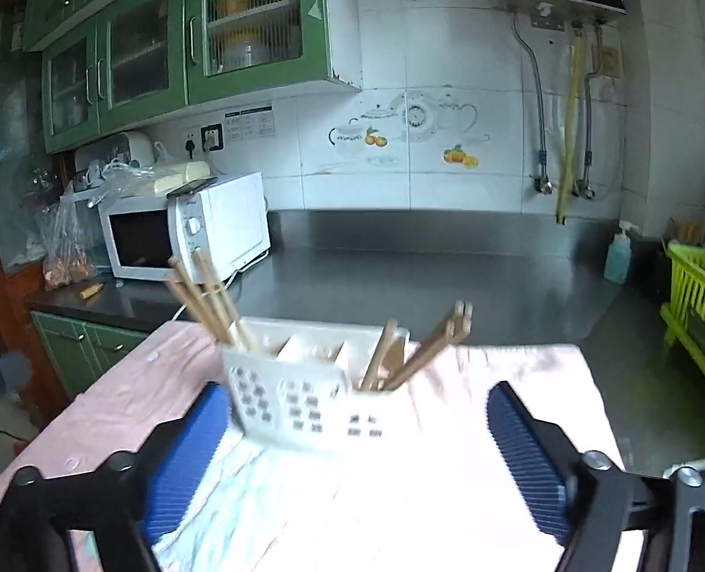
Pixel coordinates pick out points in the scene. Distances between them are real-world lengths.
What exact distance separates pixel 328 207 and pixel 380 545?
3.221 feet

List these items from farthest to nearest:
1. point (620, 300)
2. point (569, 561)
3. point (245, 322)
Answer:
point (620, 300), point (245, 322), point (569, 561)

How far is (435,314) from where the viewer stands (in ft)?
2.380

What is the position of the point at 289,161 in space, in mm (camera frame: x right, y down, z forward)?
(-197, -388, 1101)

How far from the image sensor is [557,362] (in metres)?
0.515

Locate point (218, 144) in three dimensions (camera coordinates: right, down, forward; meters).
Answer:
(-0.449, -0.473, 1.127)

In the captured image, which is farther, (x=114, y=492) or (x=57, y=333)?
(x=57, y=333)

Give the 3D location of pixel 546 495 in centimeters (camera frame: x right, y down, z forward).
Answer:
(4.3, 4.7, 6.5)

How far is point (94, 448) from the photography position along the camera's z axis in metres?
0.385

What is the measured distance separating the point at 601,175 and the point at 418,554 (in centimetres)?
105.2

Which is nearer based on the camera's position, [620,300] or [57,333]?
[620,300]

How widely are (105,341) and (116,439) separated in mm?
580

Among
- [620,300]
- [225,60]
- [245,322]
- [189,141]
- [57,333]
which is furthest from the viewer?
[189,141]

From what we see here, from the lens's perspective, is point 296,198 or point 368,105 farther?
point 296,198

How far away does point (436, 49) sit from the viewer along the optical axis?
2.829ft

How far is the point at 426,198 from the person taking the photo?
1.054 m

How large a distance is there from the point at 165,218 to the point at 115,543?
37.38 inches

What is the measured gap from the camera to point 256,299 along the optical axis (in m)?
0.830

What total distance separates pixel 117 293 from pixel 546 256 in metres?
1.269

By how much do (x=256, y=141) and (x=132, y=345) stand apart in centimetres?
71.7

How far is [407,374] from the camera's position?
309 mm

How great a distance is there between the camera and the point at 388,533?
0.299 m

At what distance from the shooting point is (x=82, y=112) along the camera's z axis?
0.872 metres
